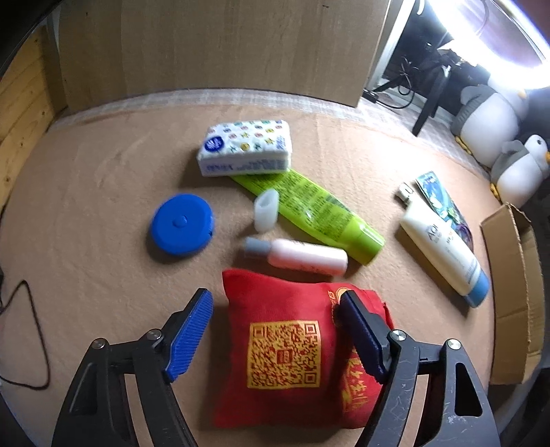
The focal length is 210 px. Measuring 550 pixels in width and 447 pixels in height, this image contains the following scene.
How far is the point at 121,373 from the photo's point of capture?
5.6cm

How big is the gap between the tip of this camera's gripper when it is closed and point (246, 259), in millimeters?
36

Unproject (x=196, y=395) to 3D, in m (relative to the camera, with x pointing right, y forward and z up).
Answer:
(-0.055, 0.108, -0.112)

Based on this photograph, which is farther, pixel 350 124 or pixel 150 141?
pixel 350 124

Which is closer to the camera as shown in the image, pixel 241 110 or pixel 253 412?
pixel 253 412

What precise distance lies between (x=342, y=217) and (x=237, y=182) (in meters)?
0.094

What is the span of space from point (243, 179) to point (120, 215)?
0.119 metres

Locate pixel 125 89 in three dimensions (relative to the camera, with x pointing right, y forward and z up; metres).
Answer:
(-0.253, 0.223, 0.243)

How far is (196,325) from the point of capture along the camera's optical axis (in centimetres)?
9.2

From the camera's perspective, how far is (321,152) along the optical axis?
8.36 inches

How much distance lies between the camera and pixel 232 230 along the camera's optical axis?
0.163 meters

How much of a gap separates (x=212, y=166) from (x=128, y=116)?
0.203m

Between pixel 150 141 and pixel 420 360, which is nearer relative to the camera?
pixel 420 360

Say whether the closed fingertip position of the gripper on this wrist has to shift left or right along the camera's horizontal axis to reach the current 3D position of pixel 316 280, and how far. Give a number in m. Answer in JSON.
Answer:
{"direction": "right", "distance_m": 0.031}

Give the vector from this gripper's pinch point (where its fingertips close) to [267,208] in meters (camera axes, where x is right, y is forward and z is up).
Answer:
(-0.006, 0.016, 0.053)

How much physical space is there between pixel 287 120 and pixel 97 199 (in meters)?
0.233

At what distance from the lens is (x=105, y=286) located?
0.419 feet

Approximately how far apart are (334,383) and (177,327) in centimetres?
7.9

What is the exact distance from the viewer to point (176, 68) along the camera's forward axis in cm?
21.7

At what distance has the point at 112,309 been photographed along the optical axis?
0.400ft

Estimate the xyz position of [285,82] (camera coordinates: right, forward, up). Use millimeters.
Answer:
(13, 250, 221)

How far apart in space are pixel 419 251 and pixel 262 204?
0.163 meters

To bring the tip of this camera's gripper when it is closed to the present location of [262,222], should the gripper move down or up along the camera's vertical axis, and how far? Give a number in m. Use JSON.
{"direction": "up", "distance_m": 0.043}

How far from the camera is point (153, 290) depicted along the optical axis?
135 mm

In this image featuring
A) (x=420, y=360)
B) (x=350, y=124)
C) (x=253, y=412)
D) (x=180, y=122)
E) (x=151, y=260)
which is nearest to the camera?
(x=420, y=360)

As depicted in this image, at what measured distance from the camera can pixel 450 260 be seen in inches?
6.04

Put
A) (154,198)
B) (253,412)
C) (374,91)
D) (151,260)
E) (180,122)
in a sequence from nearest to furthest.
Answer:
1. (253,412)
2. (151,260)
3. (154,198)
4. (180,122)
5. (374,91)
